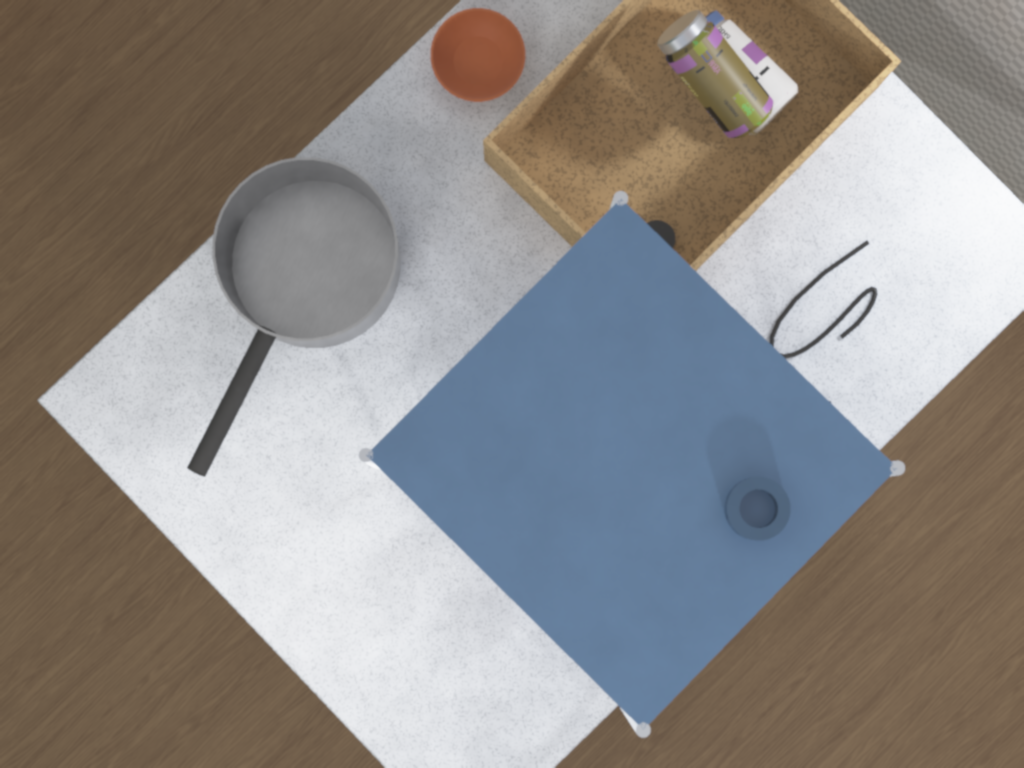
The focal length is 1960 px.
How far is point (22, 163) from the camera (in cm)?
316.3
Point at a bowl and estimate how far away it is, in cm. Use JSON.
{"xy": [477, 54], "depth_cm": 223.6}
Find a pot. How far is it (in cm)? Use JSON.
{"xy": [299, 268], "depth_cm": 221.7}
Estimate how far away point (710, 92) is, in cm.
209.4
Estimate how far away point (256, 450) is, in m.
2.206
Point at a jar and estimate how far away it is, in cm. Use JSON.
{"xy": [715, 74], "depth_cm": 208.3}
